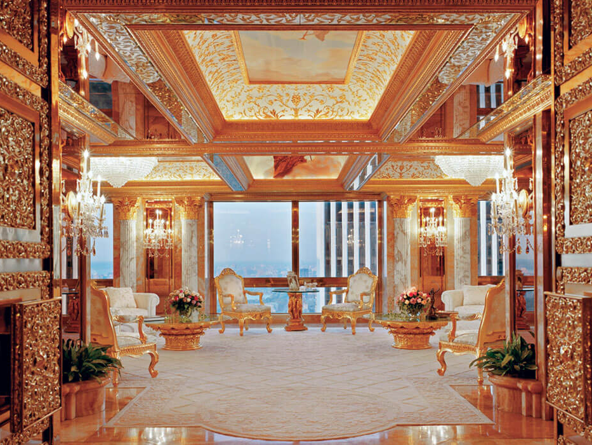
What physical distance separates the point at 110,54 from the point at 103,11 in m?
1.02

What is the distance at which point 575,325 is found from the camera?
2.58 meters

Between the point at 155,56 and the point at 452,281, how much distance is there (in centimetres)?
995

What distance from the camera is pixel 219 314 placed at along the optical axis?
11391mm

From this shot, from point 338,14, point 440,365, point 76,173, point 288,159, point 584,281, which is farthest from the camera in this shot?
point 288,159

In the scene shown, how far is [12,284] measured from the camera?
2.54 m

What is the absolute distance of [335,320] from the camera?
13121 millimetres

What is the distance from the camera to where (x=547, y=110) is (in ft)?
15.7

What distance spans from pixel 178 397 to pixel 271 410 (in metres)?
1.22

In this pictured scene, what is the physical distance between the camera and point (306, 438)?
4.54 meters

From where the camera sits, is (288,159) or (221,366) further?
(288,159)

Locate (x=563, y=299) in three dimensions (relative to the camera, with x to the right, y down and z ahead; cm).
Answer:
(130, 37, 269)

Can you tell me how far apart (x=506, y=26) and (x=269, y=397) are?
14.1ft

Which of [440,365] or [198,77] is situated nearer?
[198,77]

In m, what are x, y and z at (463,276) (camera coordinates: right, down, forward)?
(3.84, 1.23, 12.68)

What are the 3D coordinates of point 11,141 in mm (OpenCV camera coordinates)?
(-1295, -369, 2552)

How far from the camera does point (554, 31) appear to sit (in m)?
2.93

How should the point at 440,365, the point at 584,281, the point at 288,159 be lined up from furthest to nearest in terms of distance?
the point at 288,159 → the point at 440,365 → the point at 584,281

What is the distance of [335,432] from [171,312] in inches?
232

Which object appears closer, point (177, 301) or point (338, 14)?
point (338, 14)

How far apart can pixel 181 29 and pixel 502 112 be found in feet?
10.9

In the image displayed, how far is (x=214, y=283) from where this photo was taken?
13162mm

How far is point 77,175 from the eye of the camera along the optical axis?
5426 mm
